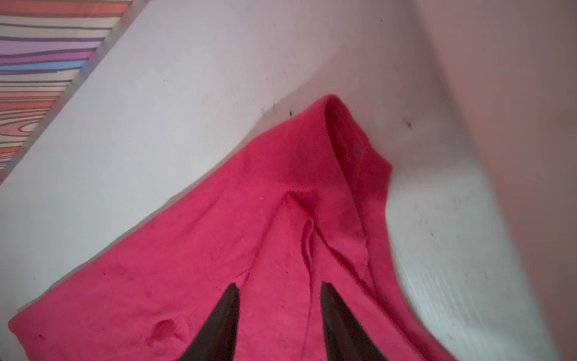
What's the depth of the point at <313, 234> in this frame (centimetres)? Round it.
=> 14 centimetres
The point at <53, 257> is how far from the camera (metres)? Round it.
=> 0.31 metres
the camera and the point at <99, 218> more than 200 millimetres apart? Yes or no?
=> yes
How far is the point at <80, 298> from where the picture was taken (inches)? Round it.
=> 11 inches
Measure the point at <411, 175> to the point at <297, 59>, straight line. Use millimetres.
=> 99 millimetres
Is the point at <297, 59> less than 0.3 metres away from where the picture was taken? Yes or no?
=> yes
